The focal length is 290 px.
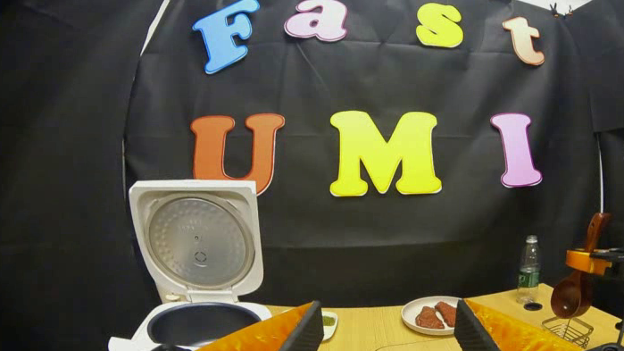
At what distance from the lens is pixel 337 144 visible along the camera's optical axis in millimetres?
829

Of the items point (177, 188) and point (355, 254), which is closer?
point (177, 188)

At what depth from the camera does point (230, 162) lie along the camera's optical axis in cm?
84.0

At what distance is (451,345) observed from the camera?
40.9cm

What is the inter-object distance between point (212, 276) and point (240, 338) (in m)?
0.39

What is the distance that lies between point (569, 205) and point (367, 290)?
2.441 ft

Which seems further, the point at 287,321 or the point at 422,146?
the point at 422,146

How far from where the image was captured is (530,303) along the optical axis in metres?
0.49

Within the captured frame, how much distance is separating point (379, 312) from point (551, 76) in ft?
3.44

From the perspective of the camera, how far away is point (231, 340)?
0.336 ft

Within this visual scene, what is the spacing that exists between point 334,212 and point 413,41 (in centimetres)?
67.9

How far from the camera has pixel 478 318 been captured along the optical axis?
0.333 ft

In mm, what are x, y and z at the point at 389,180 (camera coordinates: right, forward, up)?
(220, 791, -17)

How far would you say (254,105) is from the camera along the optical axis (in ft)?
2.81

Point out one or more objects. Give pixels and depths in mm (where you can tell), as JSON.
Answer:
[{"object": "water bottle", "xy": [528, 268]}, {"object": "brown wooden spoon", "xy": [576, 291]}, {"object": "wire chopstick holder", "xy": [569, 330]}, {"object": "white rice cooker", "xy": [196, 275], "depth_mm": 441}]

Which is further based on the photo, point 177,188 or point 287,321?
point 177,188

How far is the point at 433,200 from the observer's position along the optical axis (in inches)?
29.88

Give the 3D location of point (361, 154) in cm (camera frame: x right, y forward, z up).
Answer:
(14.3, 81.4, 6.8)
